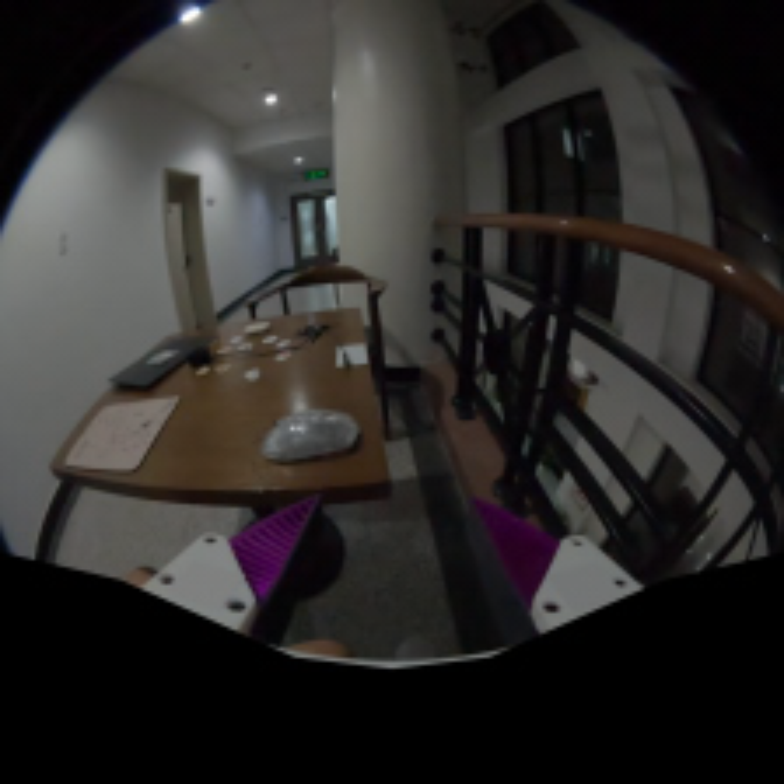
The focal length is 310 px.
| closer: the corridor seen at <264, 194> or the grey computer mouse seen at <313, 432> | grey computer mouse |
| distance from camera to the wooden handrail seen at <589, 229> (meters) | 0.381 |
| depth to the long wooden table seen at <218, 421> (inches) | 16.8 |
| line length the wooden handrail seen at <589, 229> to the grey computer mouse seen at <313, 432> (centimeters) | 54.3 |
